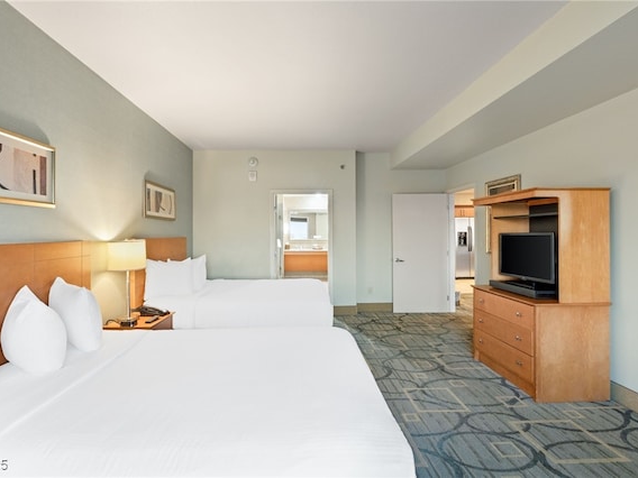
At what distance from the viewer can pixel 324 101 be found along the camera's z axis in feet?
11.7

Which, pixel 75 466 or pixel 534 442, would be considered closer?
pixel 75 466

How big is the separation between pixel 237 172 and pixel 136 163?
2.13 metres

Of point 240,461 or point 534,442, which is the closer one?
point 240,461

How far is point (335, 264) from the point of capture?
5703 millimetres

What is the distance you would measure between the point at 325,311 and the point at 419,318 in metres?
2.78

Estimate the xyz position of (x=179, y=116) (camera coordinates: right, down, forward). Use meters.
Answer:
(-1.68, -1.47, 3.92)

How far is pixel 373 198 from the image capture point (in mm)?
6066

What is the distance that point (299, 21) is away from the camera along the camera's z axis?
2.21 meters

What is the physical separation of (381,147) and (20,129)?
15.3 ft

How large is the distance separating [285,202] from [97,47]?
7060 millimetres

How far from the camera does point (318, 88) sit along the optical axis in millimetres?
3214

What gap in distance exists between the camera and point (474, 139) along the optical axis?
13.6 ft

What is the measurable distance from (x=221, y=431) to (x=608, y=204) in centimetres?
334

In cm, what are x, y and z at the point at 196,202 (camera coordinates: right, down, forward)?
(-209, -62, 555)

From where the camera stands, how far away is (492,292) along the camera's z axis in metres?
3.45

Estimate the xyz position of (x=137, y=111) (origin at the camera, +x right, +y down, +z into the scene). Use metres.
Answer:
(-2.00, -1.40, 3.57)

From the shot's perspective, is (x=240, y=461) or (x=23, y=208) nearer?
(x=240, y=461)

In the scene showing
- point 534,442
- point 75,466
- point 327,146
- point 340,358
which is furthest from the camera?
point 327,146

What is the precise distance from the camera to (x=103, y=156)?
291 cm

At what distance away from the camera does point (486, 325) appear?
3542 mm

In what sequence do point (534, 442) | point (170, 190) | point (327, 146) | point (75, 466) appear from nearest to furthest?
point (75, 466)
point (534, 442)
point (170, 190)
point (327, 146)

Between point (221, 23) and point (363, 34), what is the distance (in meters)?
0.97
